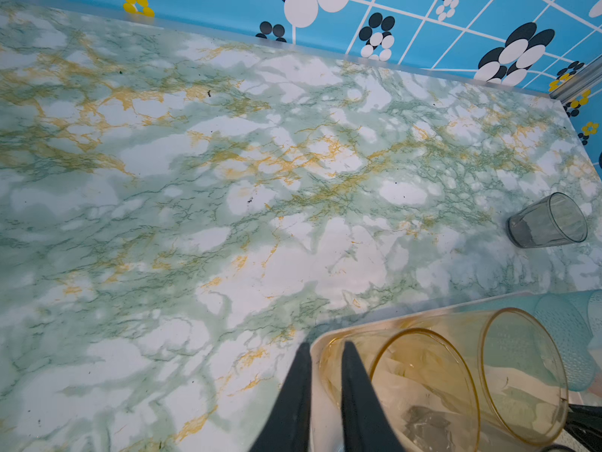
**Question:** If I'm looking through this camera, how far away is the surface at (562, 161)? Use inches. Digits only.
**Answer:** 20.4

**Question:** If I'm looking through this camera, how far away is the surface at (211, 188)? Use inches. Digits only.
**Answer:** 12.6

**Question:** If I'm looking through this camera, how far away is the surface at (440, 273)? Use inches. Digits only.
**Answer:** 14.1

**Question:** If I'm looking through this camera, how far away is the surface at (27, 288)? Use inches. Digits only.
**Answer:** 10.0

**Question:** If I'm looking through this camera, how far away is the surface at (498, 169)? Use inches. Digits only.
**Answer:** 18.0

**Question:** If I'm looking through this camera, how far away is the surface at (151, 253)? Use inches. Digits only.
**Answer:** 11.2

